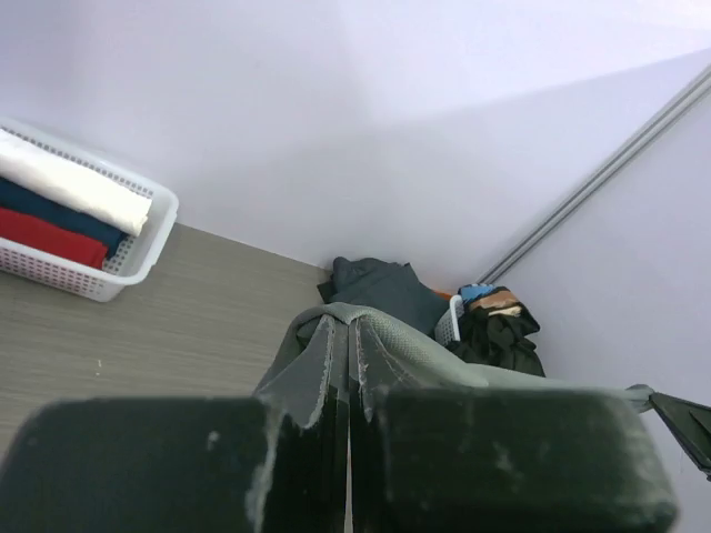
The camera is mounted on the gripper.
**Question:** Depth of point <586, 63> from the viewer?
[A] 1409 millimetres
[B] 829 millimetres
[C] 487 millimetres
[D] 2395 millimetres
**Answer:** [B]

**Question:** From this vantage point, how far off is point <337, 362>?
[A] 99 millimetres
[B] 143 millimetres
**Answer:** [A]

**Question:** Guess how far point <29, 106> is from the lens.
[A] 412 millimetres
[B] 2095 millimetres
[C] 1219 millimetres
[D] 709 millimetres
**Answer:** [D]

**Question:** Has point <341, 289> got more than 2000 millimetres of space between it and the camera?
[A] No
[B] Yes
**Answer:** [A]

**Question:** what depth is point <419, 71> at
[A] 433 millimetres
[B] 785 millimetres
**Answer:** [B]

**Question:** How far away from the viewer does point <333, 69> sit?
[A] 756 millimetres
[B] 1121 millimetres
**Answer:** [A]

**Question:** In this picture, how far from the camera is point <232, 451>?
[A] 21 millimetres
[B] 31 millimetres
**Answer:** [B]

